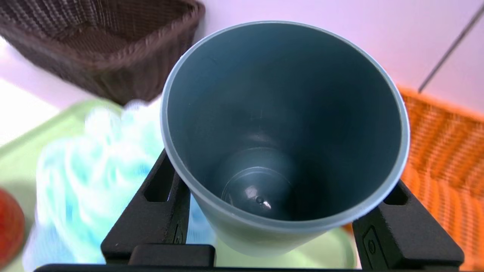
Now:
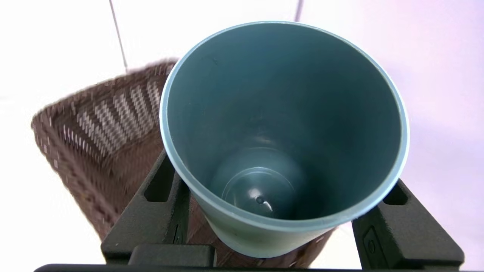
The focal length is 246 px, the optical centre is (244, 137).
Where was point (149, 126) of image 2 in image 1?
[62, 25]
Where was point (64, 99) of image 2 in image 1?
out of view
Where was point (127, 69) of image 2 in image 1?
out of view
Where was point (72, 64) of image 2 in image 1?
out of view
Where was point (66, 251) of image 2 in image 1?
[8, 100]
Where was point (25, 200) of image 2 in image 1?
out of view
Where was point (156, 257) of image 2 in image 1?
on the gripper
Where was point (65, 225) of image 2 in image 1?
[3, 88]
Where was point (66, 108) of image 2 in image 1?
out of view
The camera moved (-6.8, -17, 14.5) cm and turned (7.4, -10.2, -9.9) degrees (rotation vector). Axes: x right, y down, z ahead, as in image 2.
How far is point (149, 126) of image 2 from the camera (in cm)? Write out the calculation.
Match in image 1: (62, 25)
Lens distortion: small
Corrected for the turn = (62, 25) rotated by (-7.4, 10.2, 9.9) degrees = (145, 48)
Shift in y = 48 - 126 = -78 px
Pixels from centre = 48 - 137 = -89 px
Depth = (focal length * move down - pixels from centre * move ahead) / shift = (246 * (-17) - (-89) * 14.5) / (-78) = (-4182 - (-1290.5)) / (-78) = -2891.5 / (-78) = 37.1 cm
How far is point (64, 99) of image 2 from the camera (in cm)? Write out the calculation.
Match in image 1: out of view, so can't triangulate
Depth: about 27.1 cm
